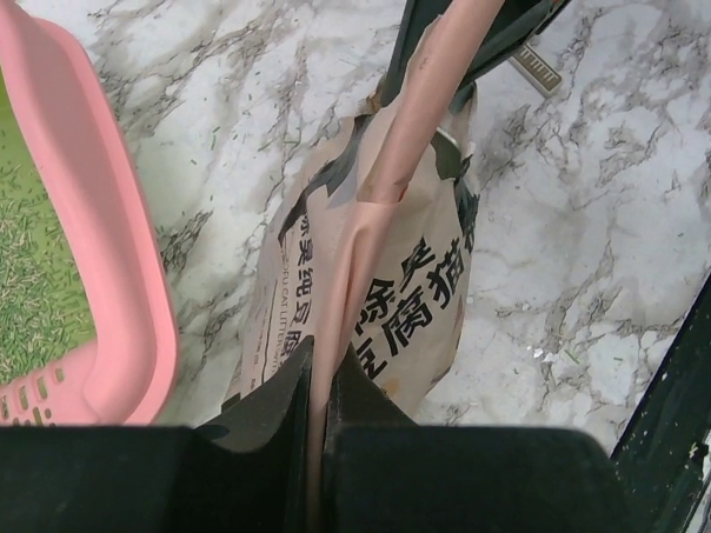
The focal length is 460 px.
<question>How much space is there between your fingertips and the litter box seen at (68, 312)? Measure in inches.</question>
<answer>12.5</answer>
